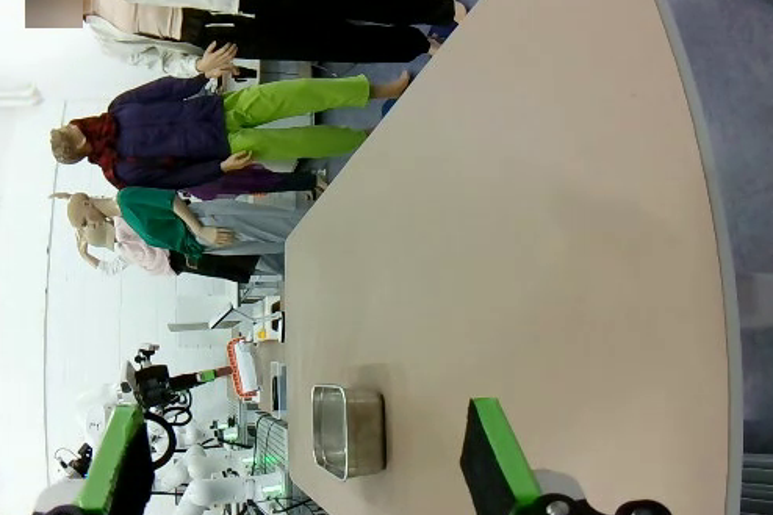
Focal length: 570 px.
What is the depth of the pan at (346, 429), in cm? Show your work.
Real span ≈ 11.6 cm
Opposite edges: (347, 388), (351, 478)
Span in the image = sqrt((351 - 347)^2 + (478 - 388)^2) = 90 px
Depth = focal length * real span / span in the image = 570 * 11.6 / 90 = 73.5 cm
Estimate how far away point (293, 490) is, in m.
2.18
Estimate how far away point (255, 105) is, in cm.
261.1
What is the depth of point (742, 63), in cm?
91.3
